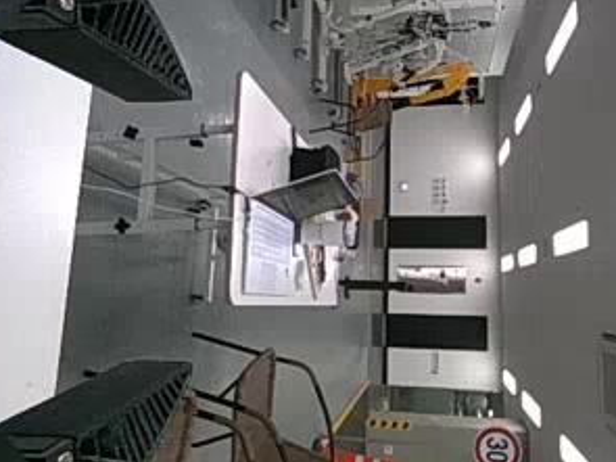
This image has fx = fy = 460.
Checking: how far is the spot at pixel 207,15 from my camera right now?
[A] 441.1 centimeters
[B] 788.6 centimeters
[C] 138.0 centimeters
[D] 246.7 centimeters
D
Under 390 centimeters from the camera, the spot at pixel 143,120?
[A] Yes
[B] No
A
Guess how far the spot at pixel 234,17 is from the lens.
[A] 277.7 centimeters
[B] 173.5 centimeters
A
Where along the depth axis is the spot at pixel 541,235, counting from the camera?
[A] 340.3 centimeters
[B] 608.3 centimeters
B
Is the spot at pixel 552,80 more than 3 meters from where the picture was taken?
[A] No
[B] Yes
B
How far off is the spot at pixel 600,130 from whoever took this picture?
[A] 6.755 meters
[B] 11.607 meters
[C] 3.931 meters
C
